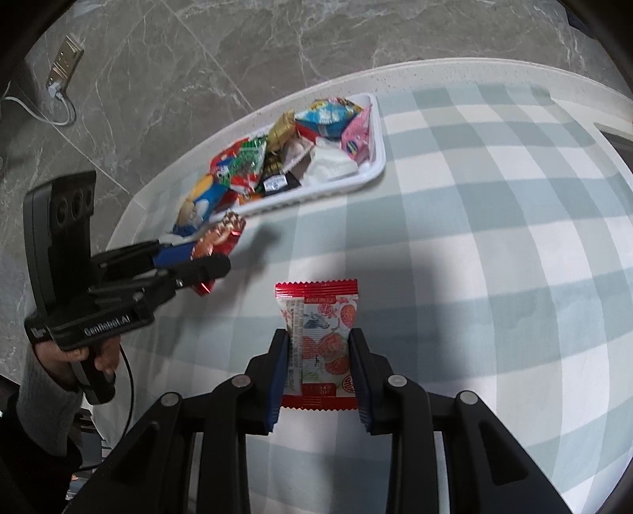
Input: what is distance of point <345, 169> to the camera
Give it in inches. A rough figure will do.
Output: Roughly 8 in.
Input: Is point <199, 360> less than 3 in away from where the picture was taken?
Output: No.
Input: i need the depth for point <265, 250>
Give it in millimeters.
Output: The camera is 243 mm from point <265, 250>.
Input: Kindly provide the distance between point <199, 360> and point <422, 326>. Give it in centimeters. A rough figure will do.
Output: Close to 21 cm.
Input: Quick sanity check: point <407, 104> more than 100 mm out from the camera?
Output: Yes.
